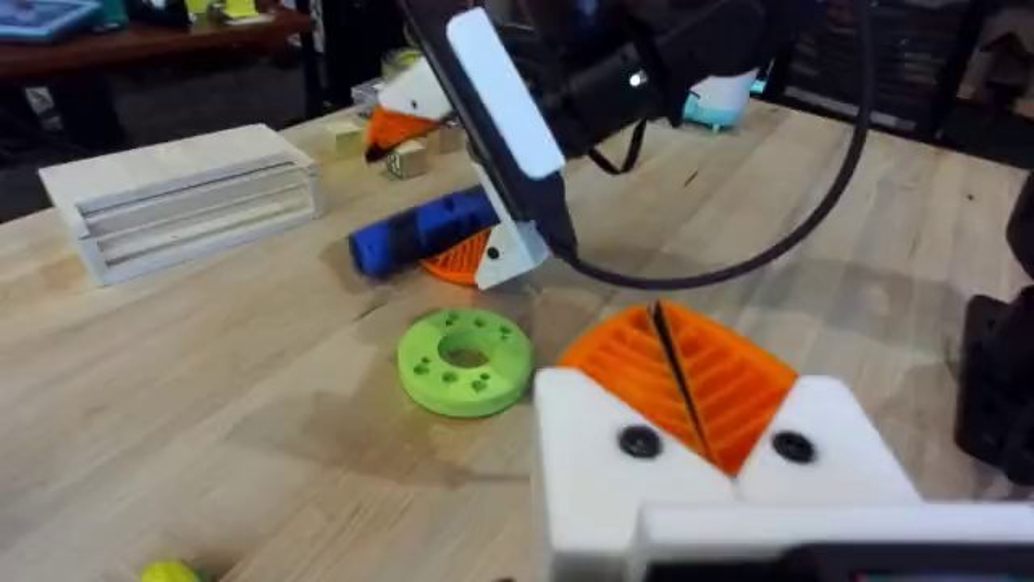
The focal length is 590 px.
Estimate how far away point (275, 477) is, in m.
0.32
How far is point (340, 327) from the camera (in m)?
0.42
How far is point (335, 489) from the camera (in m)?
0.32
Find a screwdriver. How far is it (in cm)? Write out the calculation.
Location: (424, 230)
Edges: (411, 207), (432, 256)
Size in the image = sqrt((432 - 411)^2 + (256 - 207)^2) = 53 px
True size ≈ 4.3 cm
Distance = focal length * true size / size in the image = 590 * 4.3 / 53 = 47.9 cm
